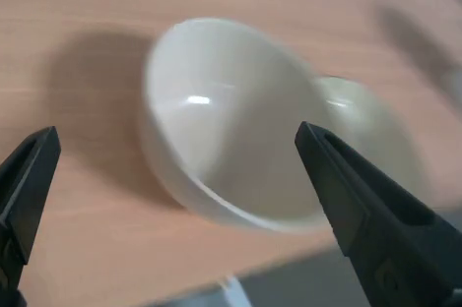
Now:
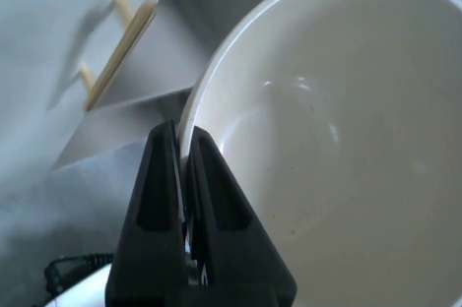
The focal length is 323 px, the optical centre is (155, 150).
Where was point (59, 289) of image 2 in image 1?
out of view
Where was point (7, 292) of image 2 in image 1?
out of view
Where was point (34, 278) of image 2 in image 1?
out of view
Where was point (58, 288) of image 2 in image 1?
out of view
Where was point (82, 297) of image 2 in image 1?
out of view
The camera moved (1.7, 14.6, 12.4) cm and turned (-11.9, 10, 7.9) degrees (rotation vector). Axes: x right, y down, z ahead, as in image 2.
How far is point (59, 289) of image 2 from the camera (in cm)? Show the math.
Same point in image 1: out of view, so can't triangulate
Estimated depth ~ 54.9 cm
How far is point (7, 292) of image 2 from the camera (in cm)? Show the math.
Same point in image 1: out of view, so can't triangulate
Estimated depth ~ 68.2 cm
